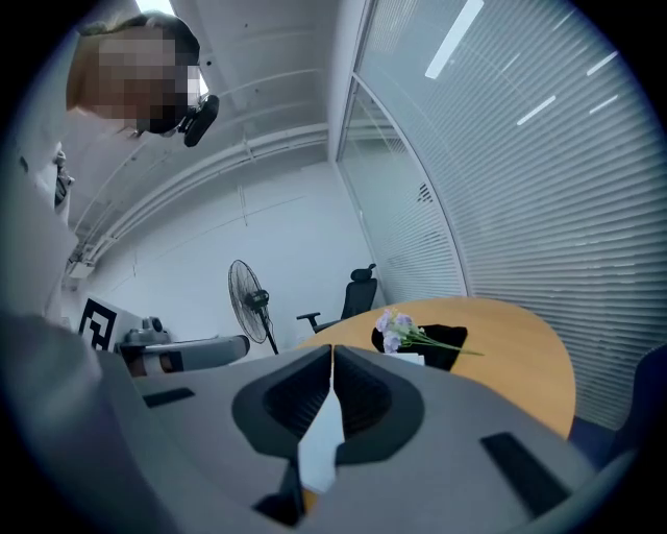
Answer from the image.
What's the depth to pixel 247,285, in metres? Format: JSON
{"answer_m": 1.318}
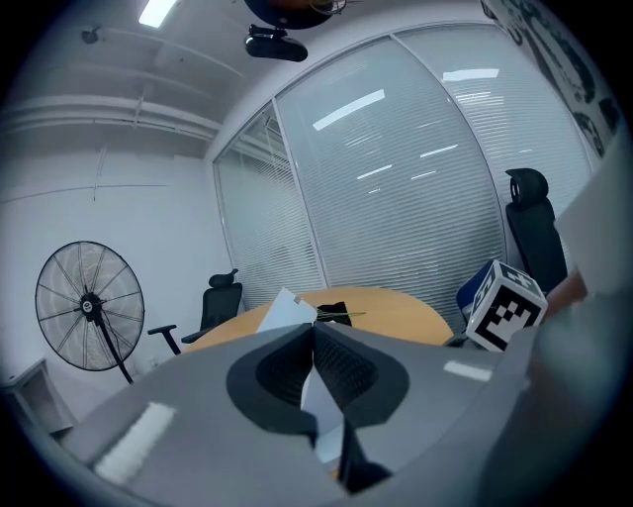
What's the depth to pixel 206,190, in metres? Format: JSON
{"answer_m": 1.568}
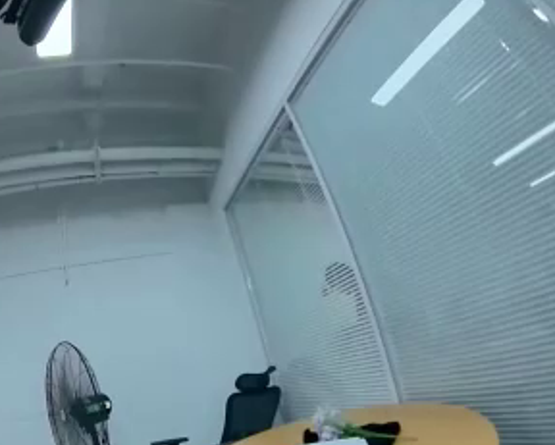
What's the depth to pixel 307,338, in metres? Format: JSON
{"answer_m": 1.632}
